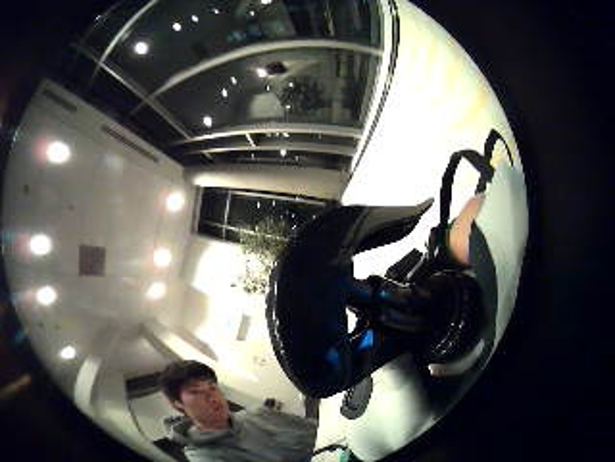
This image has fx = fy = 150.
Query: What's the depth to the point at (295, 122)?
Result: I'd estimate 1.92 metres.
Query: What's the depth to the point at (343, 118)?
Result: I'd estimate 1.62 metres.
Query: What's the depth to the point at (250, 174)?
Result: I'd estimate 2.67 metres.
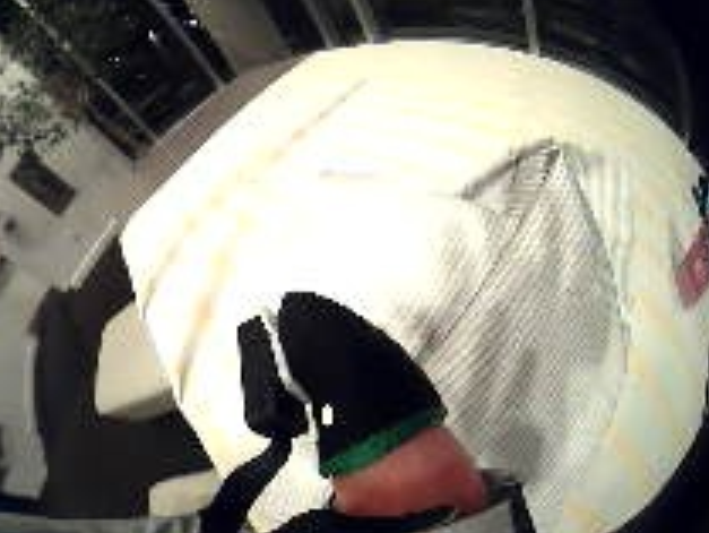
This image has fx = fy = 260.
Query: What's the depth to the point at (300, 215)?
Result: I'd estimate 0.35 metres.
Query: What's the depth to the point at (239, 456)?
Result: I'd estimate 0.21 metres.
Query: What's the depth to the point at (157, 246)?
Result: I'd estimate 0.43 metres.
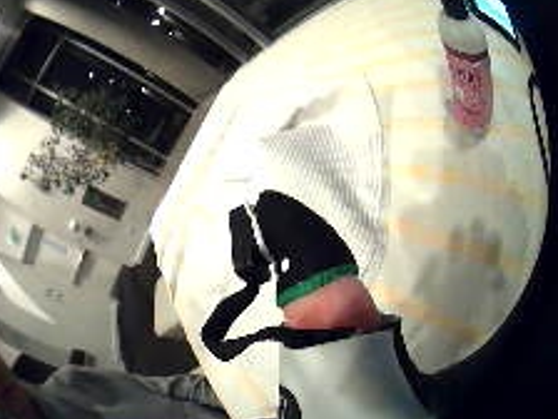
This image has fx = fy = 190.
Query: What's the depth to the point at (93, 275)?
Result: I'd estimate 2.16 metres.
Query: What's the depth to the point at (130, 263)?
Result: I'd estimate 2.50 metres.
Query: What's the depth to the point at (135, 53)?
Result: I'd estimate 1.32 metres.
